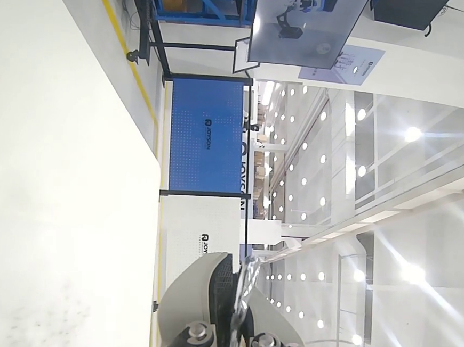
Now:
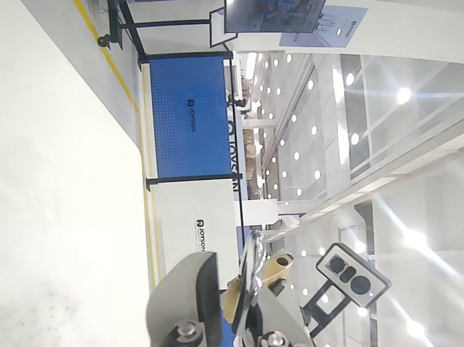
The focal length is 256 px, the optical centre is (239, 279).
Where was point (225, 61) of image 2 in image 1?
[245, 87]
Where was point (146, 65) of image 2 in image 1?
[170, 83]
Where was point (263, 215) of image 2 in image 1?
[266, 235]
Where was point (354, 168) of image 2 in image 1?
[359, 199]
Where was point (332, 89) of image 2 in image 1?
[344, 122]
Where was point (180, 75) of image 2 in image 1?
[201, 95]
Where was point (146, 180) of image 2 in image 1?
[160, 191]
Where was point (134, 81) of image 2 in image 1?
[156, 96]
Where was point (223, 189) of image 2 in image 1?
[231, 206]
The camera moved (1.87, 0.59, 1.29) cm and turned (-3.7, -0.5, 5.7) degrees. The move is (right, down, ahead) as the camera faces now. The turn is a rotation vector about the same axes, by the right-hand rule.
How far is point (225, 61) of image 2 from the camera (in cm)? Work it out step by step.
Match in image 1: (245, 87)
Lens distortion: too large to triangulate
Estimated depth ≈ 287.8 cm
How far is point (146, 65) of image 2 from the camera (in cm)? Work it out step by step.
Match in image 1: (170, 83)
Lens distortion: too large to triangulate
Estimated depth ≈ 281.8 cm
